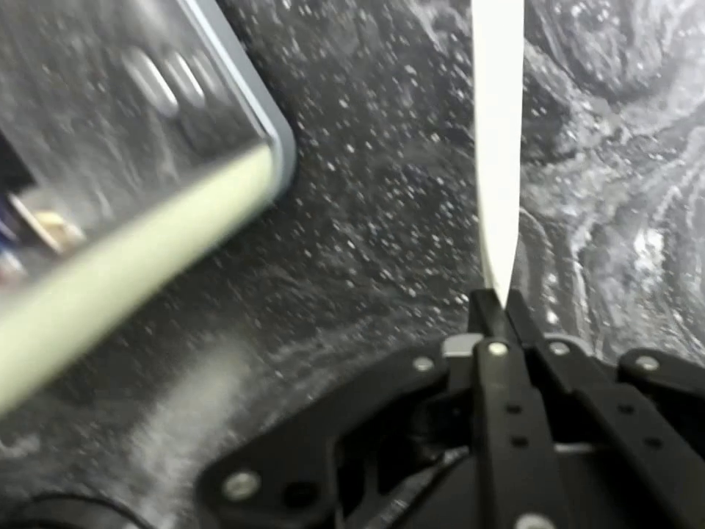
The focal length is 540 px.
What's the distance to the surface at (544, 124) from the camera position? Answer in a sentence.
The depth of the surface at (544, 124) is 21.2 cm.

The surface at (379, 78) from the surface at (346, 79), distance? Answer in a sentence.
The segment joining the surface at (379, 78) and the surface at (346, 79) has a length of 1.3 cm.

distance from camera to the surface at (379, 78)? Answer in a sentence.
The camera is separated from the surface at (379, 78) by 21.7 cm.

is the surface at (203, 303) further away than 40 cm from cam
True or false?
False

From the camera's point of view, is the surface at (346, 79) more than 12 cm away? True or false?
True

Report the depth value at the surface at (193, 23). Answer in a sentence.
The depth at the surface at (193, 23) is 21.2 cm.

